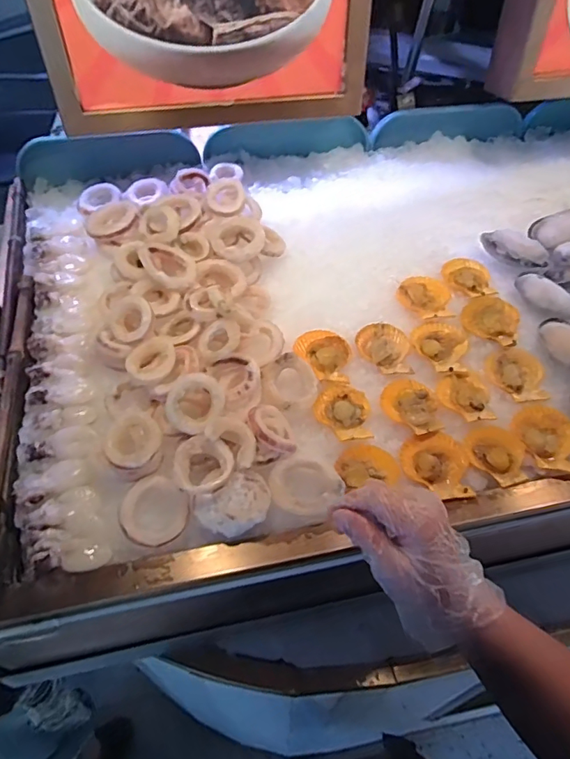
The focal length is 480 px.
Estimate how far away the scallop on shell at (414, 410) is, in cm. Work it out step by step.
Opposite edges: (380, 405), (438, 405)
Actual size ≈ 6.2 cm
Size in the image = 438 - 380 = 58 px
Distance = focal length · actual size / size in the image = 480 · 6.2 / 58 = 51.3 cm
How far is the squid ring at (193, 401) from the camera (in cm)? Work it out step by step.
Opposite edges: (194, 373), (194, 435)
Actual size ≈ 6.0 cm
Size in the image = 435 - 373 = 62 px
Distance = focal length · actual size / size in the image = 480 · 6.0 / 62 = 46.5 cm
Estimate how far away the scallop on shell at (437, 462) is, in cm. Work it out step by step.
Opposite edges: (400, 464), (468, 464)
Actual size ≈ 6.8 cm
Size in the image = 468 - 400 = 68 px
Distance = focal length · actual size / size in the image = 480 · 6.8 / 68 = 48.0 cm
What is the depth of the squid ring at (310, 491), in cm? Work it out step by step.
Opposite edges: (269, 487), (344, 487)
Actual size ≈ 7.1 cm
Size in the image = 344 - 269 = 75 px
Distance = focal length · actual size / size in the image = 480 · 7.1 / 75 = 45.4 cm
